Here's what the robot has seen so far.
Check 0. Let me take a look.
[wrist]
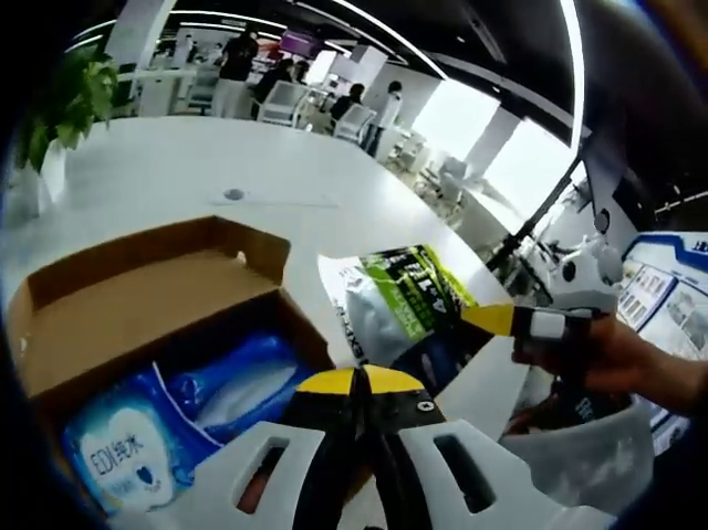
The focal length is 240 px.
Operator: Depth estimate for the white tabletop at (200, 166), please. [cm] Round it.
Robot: 39 centimeters
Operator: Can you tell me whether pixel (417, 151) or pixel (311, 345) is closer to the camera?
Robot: pixel (311, 345)
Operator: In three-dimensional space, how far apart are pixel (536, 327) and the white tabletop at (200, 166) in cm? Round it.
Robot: 61 centimeters
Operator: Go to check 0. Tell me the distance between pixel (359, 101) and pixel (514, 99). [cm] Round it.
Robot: 366 centimeters
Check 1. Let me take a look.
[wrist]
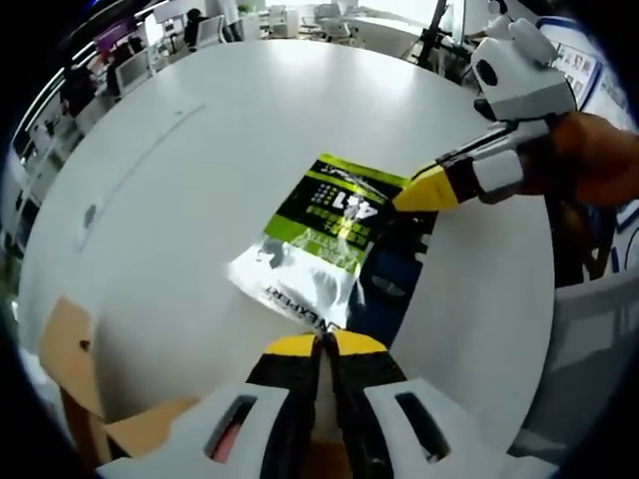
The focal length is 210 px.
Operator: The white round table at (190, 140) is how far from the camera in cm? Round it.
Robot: 20 centimeters
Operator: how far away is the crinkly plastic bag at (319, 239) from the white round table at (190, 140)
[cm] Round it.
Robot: 21 centimeters
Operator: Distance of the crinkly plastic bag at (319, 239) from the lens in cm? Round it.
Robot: 15 centimeters
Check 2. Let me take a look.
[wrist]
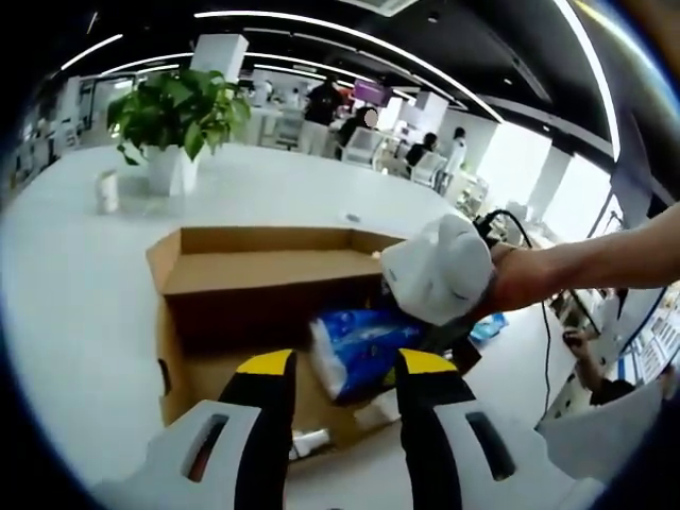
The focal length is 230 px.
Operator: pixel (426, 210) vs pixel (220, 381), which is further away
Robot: pixel (426, 210)
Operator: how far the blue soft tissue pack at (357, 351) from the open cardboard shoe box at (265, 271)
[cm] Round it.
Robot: 13 centimeters
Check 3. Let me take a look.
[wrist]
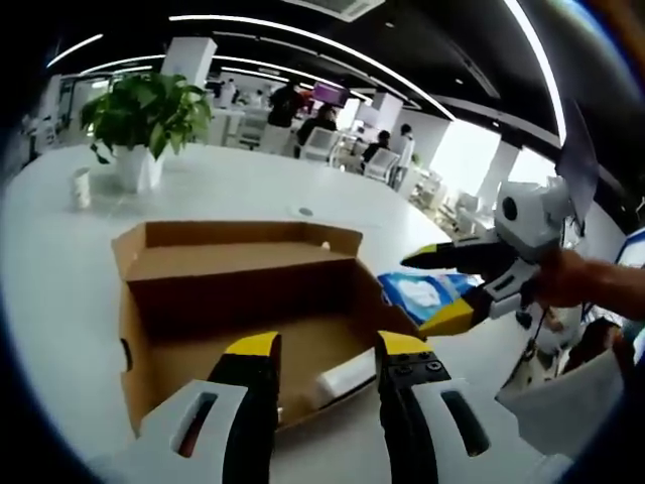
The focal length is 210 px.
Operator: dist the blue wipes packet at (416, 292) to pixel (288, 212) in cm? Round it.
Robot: 36 centimeters
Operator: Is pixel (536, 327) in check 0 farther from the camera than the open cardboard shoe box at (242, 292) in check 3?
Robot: no
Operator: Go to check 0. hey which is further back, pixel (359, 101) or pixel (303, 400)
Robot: pixel (359, 101)
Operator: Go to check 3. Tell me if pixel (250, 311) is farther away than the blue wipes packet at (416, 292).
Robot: no
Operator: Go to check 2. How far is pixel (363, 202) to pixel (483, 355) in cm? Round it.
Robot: 53 centimeters
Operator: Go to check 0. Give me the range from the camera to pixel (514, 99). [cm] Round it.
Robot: 332 centimeters
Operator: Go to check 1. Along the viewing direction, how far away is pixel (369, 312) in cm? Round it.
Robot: 13 centimeters
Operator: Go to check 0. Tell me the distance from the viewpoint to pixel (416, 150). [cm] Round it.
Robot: 434 centimeters
